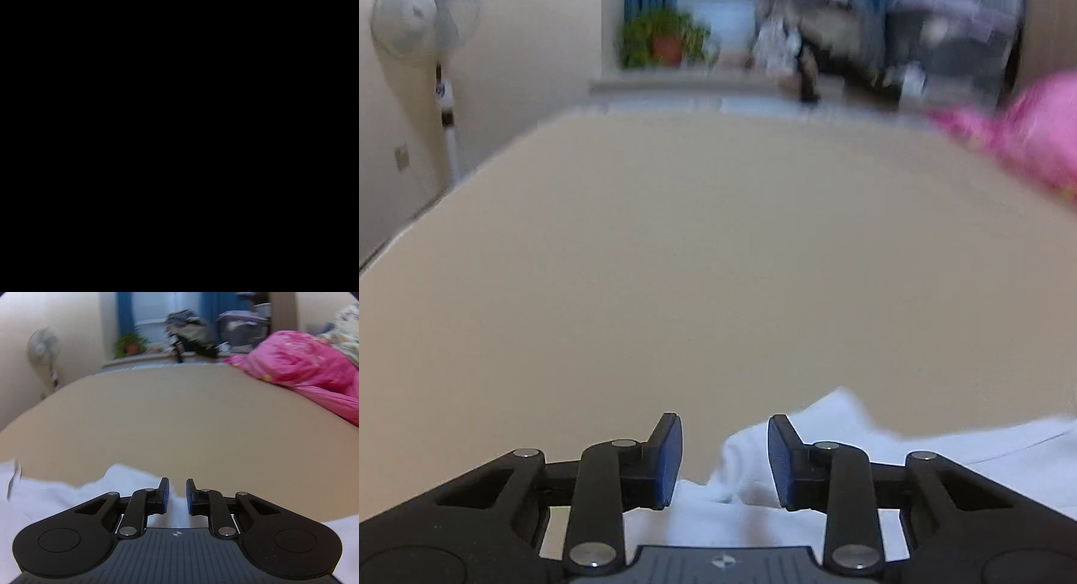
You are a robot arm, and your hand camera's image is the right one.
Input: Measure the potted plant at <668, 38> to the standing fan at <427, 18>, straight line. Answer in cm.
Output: 104.9 centimetres
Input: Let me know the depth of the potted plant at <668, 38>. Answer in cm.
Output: 176.1 centimetres
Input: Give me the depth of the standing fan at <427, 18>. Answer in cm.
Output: 104.3 centimetres
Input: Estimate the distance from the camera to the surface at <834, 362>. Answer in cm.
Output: 30.8 centimetres
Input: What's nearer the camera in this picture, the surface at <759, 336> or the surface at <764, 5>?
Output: the surface at <759, 336>
